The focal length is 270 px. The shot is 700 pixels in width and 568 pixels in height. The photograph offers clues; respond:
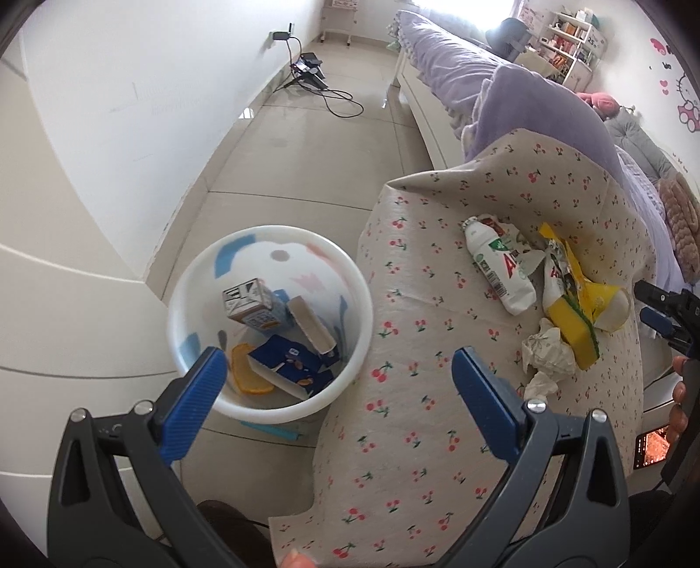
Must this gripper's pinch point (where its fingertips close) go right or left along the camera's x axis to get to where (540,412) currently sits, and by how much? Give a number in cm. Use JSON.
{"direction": "right", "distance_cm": 6.2}

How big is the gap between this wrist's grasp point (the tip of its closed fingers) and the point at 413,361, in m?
0.109

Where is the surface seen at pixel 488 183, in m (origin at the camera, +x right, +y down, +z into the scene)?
(0.176, -0.107, 0.266)

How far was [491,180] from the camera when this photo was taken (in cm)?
26.2

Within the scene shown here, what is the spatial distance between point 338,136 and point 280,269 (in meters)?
0.803

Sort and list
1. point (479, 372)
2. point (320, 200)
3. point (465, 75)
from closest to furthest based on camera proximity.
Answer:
1. point (479, 372)
2. point (465, 75)
3. point (320, 200)

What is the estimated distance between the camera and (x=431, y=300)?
0.243m

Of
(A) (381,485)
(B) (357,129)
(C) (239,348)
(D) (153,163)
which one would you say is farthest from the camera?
(B) (357,129)

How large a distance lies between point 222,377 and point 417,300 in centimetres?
18.7

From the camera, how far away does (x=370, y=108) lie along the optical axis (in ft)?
3.647

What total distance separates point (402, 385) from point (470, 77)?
63.6cm

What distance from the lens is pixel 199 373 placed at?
84 millimetres

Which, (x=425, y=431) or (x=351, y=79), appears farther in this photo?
(x=351, y=79)

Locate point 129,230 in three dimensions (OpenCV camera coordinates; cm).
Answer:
(-38.6, -8.3, 38.2)

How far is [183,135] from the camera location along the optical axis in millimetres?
489

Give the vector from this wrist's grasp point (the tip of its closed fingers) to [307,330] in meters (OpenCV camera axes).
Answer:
(-0.039, 0.037, 0.206)

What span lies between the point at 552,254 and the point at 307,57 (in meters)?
1.578

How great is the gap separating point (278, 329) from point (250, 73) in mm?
943

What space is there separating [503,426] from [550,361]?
0.683 feet

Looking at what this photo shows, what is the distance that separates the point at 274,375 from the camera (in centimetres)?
32.0

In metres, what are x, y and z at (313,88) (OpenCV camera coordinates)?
(-0.127, -0.949, 1.127)

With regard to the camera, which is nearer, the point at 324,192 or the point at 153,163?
the point at 153,163

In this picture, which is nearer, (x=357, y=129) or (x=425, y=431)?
(x=425, y=431)

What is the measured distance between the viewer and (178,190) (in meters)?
0.538

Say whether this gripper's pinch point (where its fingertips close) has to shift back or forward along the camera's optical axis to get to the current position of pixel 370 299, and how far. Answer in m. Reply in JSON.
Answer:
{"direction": "forward", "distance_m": 0.106}

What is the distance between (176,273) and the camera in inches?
21.86

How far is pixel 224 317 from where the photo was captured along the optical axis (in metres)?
0.319
